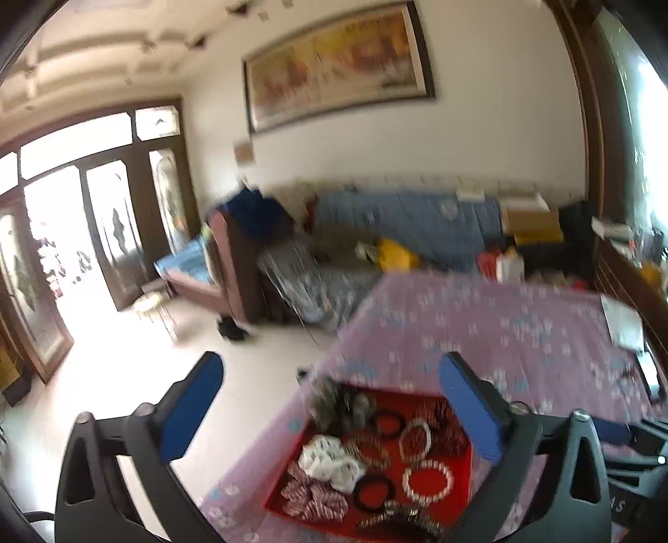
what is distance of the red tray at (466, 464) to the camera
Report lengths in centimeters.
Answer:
23.4
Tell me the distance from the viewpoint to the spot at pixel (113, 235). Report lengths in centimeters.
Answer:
221.9
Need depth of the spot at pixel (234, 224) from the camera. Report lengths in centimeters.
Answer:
159.5
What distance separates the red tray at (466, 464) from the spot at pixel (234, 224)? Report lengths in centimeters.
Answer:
170.3
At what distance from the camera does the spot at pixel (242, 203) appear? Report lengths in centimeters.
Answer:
160.6
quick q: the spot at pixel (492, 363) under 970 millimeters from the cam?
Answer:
yes
